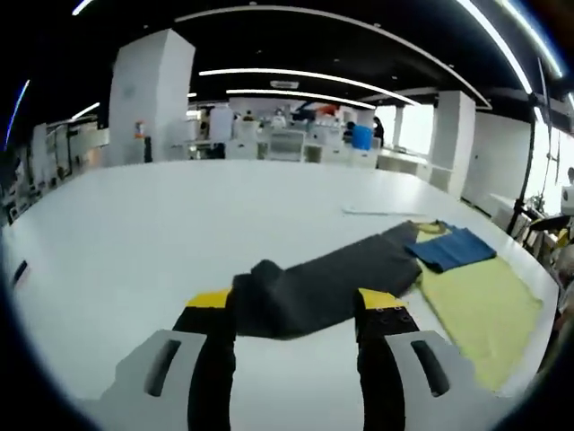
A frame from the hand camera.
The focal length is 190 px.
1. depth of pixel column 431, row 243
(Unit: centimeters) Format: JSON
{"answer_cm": 32.5}
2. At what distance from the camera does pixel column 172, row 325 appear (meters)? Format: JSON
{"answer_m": 0.150}
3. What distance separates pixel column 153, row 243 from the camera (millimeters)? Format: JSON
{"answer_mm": 275}
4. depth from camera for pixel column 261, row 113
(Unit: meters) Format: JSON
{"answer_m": 5.827}
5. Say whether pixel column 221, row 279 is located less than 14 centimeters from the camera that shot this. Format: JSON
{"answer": false}
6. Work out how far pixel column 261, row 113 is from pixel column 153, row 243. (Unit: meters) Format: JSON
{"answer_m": 6.569}
